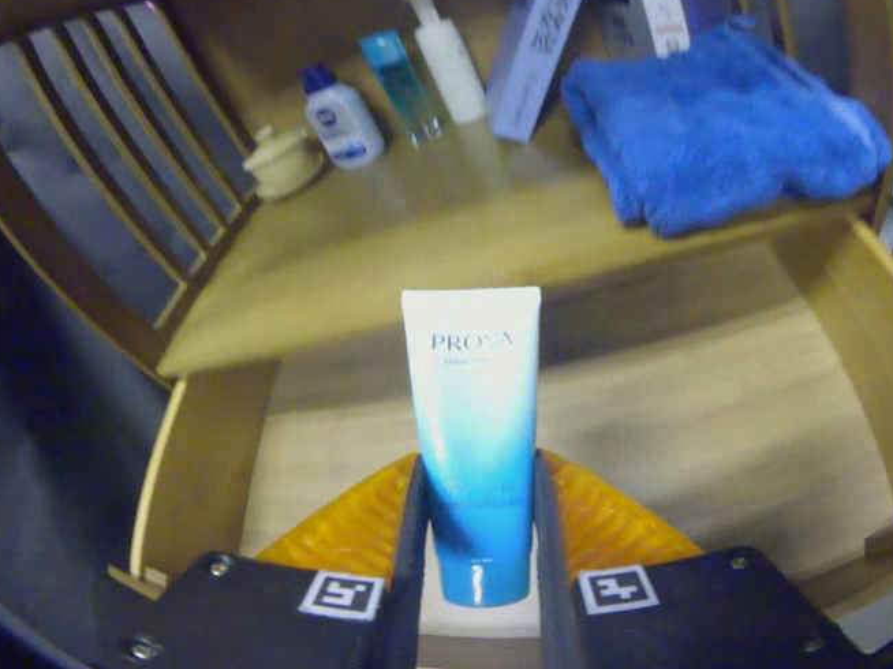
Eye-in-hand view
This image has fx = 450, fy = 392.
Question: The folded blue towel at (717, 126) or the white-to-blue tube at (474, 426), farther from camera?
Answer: folded blue towel

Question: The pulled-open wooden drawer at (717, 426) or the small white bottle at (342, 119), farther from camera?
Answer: small white bottle

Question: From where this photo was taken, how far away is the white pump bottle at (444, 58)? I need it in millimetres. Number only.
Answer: 406

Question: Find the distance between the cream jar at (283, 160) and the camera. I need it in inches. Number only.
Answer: 17.4

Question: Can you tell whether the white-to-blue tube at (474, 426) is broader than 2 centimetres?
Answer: yes

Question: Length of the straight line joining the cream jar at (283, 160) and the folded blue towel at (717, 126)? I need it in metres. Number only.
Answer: 0.425

